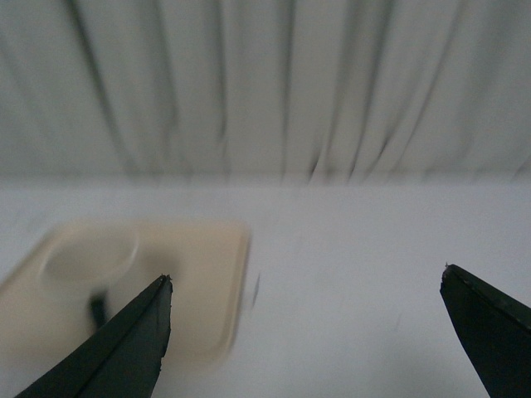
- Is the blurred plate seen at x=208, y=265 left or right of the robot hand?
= left
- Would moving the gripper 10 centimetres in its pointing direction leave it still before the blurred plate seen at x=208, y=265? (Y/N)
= Y
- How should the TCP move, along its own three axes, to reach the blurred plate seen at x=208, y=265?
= left 8.4 centimetres, down 21.9 centimetres, forward 25.9 centimetres
